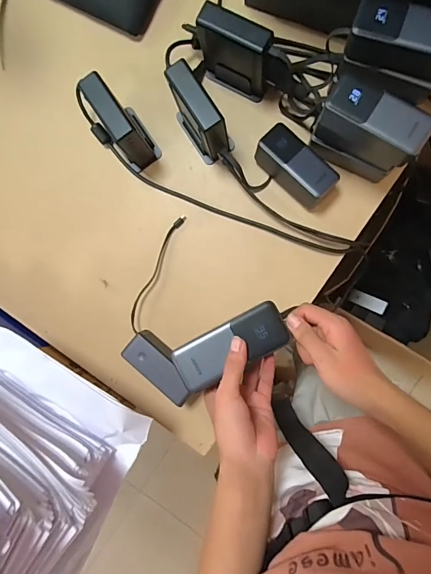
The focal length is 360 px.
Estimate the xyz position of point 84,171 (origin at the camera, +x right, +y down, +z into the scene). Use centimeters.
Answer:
(-23.0, -20.3, 63.8)

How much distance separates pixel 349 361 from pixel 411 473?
14.4 cm

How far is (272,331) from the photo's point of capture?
40.0 cm

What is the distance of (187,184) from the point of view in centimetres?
61.9

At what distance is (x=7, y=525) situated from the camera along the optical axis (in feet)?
1.012

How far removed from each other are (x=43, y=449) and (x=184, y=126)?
52.0 cm

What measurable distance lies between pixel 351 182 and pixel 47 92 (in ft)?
1.803

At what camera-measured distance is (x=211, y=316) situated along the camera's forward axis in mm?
656

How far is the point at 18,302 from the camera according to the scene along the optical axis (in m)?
0.651

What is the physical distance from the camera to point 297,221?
0.608 meters

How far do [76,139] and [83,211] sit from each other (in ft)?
0.411

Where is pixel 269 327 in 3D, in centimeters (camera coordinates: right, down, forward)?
(6.0, 4.5, 40.1)

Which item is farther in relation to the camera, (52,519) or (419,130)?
(419,130)

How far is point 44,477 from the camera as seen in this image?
0.377 meters

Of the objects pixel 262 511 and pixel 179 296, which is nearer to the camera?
pixel 262 511

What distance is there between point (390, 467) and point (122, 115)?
569 millimetres

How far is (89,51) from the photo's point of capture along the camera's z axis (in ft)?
2.062

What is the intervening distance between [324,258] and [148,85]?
0.421 m

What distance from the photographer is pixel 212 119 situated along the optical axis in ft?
1.657

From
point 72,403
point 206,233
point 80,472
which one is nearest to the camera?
point 80,472

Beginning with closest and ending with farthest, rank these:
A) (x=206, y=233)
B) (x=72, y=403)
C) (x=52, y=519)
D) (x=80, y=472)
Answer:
(x=52, y=519) < (x=80, y=472) < (x=72, y=403) < (x=206, y=233)

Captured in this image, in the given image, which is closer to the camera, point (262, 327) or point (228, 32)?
point (262, 327)

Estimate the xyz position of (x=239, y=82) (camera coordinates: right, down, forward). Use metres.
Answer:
(0.039, -0.334, 0.593)
